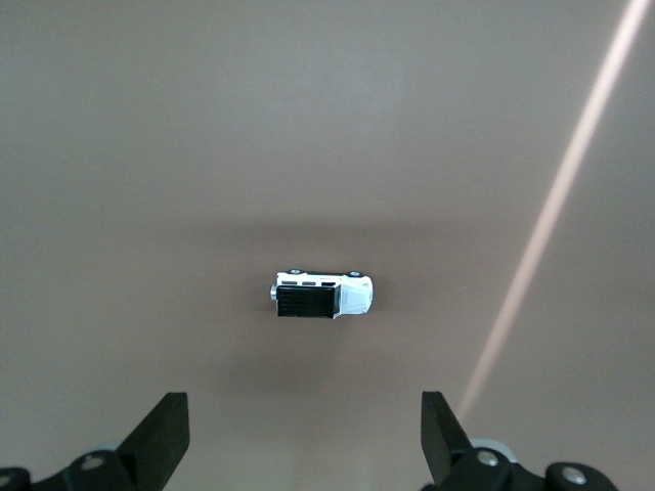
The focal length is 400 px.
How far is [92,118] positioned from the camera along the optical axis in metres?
0.481

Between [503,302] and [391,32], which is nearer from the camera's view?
[391,32]

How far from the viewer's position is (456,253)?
1.712 feet

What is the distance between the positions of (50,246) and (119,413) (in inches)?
10.40

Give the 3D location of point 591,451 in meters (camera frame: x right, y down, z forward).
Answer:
(0.397, 0.308, 0.600)

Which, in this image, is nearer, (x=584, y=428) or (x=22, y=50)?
(x=22, y=50)

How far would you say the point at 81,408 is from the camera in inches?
23.00

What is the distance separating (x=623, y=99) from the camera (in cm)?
47.2

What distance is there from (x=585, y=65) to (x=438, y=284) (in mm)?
314

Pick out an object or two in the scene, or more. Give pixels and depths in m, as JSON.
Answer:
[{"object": "jeep", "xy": [322, 295], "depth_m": 0.491}]

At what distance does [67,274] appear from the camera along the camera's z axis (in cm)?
53.2

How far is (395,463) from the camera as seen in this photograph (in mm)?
608

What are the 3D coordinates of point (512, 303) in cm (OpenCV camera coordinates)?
(24.8, 7.3, 53.9)

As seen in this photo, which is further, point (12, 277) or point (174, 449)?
point (12, 277)

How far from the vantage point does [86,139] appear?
19.20 inches

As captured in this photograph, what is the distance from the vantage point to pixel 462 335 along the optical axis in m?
0.551

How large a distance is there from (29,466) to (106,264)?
366 millimetres

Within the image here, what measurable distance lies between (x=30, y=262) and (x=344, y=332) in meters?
0.435
